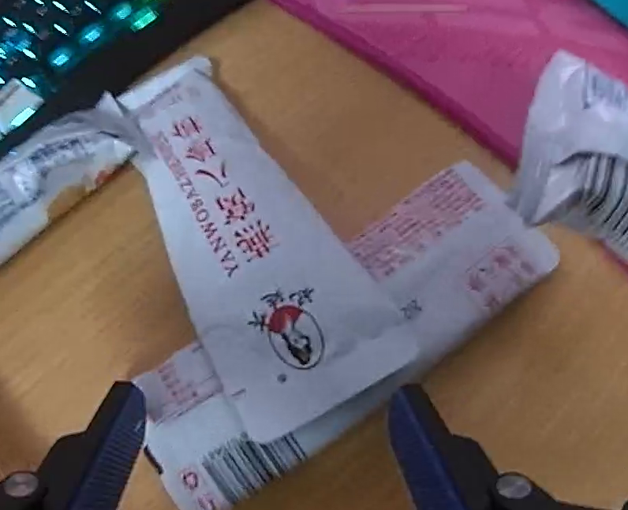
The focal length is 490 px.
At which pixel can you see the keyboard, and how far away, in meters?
[111, 17], 0.186 meters

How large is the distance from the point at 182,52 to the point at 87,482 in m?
0.188

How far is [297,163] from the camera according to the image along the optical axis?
0.173m

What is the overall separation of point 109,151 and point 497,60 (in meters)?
0.165

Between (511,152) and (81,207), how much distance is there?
6.47 inches

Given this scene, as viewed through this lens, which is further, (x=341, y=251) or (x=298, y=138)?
(x=298, y=138)

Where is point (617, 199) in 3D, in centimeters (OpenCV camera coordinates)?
(7.0, -1.2, 9.5)

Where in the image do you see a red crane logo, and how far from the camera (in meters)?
[293, 336], 0.126 meters

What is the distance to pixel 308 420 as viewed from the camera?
0.118 meters

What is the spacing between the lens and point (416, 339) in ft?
0.438

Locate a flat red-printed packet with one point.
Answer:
(459, 237)

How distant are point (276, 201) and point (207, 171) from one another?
25mm

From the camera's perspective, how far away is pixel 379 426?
0.133 meters

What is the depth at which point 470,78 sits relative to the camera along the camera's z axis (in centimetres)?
18.7

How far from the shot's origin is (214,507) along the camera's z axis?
0.385 ft

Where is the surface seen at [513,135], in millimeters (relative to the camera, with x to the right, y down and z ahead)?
(79, -46, 174)

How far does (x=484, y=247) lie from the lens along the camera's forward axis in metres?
0.149

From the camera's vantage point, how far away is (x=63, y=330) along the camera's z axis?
0.147 m

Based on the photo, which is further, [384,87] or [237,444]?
[384,87]
